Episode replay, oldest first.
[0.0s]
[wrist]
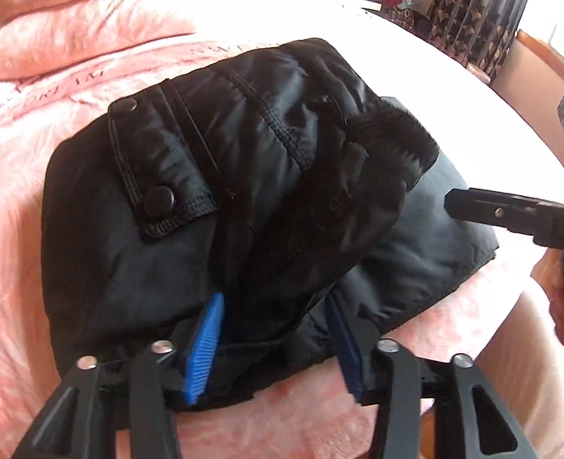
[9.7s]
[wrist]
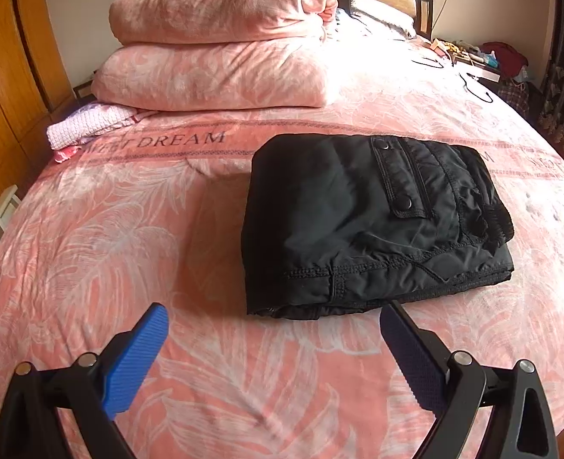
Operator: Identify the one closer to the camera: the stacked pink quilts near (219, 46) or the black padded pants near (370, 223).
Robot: The black padded pants.
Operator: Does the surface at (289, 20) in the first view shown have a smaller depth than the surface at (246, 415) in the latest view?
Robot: Nope.
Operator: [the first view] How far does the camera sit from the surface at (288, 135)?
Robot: 0.120 metres.
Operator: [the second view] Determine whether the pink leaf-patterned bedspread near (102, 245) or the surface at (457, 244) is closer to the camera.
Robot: The surface at (457, 244).
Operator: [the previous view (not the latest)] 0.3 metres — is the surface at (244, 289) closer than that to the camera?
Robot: Yep.
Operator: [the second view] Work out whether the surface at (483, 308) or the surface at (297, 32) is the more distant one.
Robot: The surface at (297, 32).
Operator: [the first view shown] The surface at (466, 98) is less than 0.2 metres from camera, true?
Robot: Nope.
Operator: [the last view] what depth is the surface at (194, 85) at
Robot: 0.510 metres.
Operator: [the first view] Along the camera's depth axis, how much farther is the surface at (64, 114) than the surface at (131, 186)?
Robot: 0.167 metres.
